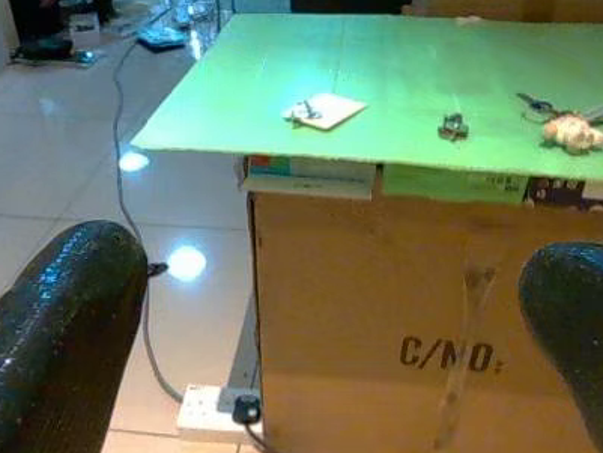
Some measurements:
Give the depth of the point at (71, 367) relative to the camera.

Depth: 7.3 cm.

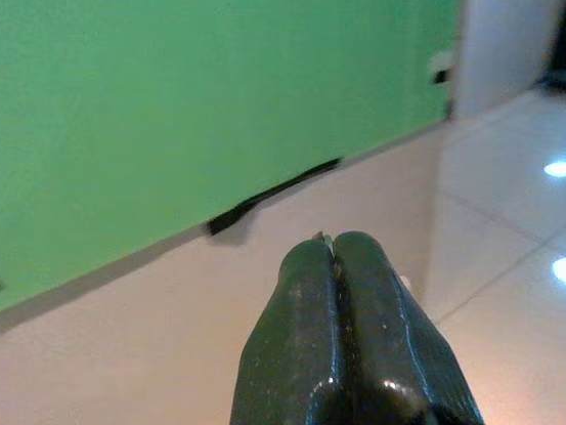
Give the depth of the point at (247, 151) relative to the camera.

Depth: 45.6 cm.

